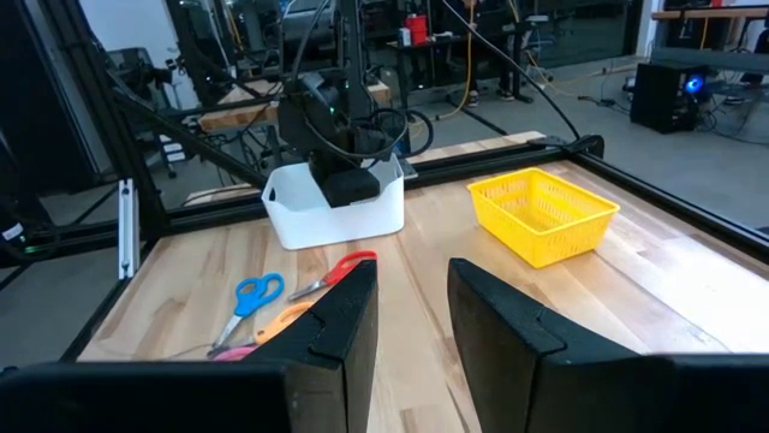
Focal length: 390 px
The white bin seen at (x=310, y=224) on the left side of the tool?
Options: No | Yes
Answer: Yes
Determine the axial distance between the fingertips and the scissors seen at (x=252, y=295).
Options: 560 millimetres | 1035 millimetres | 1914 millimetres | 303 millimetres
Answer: 303 millimetres
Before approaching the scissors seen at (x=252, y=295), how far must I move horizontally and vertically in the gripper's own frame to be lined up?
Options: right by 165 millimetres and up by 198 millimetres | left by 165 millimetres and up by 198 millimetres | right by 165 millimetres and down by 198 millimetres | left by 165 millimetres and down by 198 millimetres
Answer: left by 165 millimetres and down by 198 millimetres
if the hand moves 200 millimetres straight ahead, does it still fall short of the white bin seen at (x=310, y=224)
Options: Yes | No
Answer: Yes
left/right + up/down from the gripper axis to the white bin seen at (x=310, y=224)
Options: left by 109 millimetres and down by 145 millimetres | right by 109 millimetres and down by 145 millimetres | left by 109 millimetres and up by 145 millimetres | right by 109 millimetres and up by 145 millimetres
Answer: left by 109 millimetres and down by 145 millimetres
